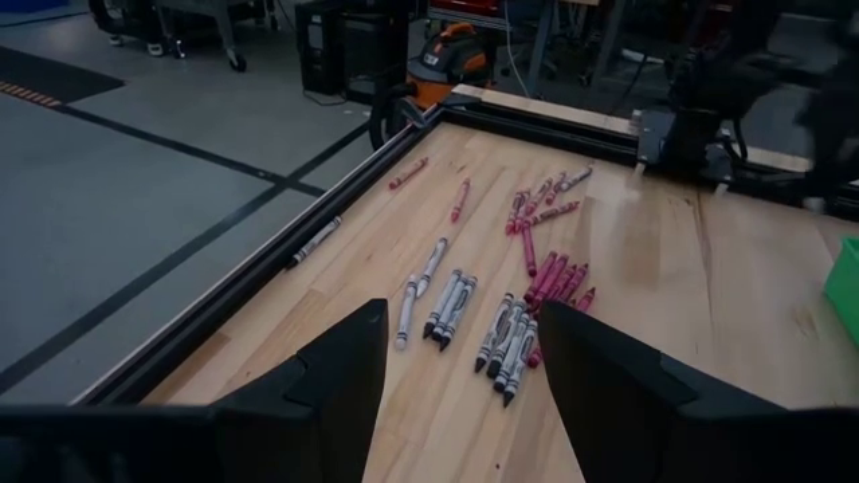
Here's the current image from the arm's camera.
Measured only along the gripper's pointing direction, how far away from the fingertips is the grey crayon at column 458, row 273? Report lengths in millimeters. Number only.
287
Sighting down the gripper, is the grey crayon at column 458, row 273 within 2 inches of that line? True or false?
false
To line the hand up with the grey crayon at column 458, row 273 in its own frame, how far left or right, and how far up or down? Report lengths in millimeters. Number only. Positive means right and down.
14, 112
